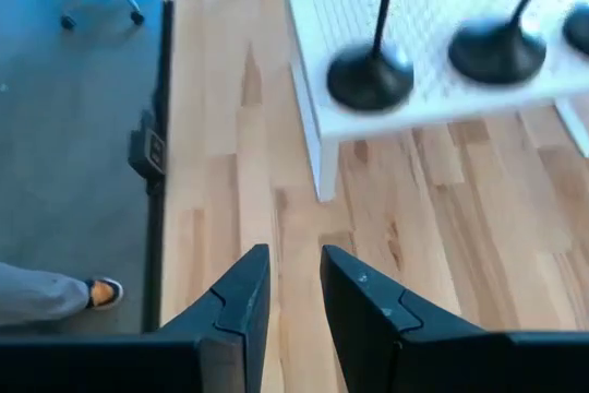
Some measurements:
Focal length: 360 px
If we want the gripper closer to the black candle stick holder at (371, 70), do we nudge it right or left?
Answer: right
Give the sideways direction in the photo in which the dark candle holder at (496, 48) must be moved to align with the gripper.
Answer: left
Which vertical direction in the frame moves the gripper away from the dark candle holder at (496, 48)?
Answer: down
